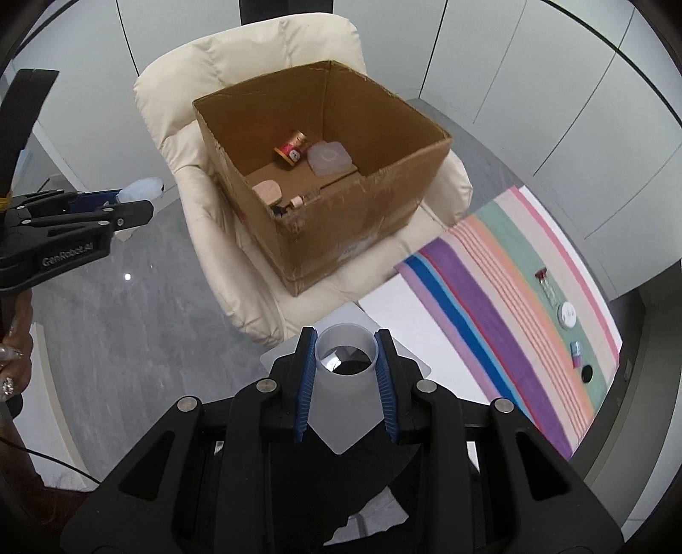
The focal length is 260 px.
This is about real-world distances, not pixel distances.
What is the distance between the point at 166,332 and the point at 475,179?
158.6cm

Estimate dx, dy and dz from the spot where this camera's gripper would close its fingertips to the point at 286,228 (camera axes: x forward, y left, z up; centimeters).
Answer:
(12.2, 5.6, 7.8)

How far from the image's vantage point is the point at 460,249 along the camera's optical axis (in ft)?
1.523

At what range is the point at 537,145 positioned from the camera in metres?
1.024

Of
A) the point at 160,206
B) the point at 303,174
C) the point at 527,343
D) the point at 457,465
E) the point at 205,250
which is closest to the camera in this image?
the point at 457,465

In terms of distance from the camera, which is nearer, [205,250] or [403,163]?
[403,163]

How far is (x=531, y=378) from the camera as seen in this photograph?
367 millimetres

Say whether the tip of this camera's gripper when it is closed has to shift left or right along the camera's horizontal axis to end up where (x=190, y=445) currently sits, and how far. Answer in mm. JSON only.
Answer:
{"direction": "left", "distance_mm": 40}

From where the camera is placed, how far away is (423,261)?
450 mm

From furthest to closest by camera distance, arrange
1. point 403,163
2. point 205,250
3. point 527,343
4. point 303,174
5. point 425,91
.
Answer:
point 425,91 → point 303,174 → point 527,343 → point 205,250 → point 403,163

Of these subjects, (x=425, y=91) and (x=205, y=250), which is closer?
(x=205, y=250)

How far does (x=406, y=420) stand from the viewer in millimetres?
67

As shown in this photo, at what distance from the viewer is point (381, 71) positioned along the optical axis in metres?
1.249

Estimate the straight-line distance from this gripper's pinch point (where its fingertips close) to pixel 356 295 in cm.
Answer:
34.9

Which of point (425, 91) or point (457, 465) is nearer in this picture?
point (457, 465)

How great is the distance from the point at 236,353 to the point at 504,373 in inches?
30.64

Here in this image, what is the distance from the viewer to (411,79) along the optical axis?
52.23 inches

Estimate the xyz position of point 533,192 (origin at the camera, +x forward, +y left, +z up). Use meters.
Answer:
(1.239, -1.163, 0.475)

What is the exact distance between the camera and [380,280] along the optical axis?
1.608ft

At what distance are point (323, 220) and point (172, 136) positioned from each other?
394 mm

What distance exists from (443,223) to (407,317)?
0.826ft

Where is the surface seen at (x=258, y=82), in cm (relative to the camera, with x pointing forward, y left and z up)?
(36.4, 14.9, 33.6)

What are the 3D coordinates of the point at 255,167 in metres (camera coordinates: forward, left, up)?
(0.536, 0.192, 0.231)

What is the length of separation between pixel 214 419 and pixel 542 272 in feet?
1.998

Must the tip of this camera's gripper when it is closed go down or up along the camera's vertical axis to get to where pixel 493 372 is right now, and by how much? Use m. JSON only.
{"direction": "down", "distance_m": 0.139}

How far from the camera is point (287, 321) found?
0.439 meters

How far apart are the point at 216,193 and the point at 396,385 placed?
18.21 inches
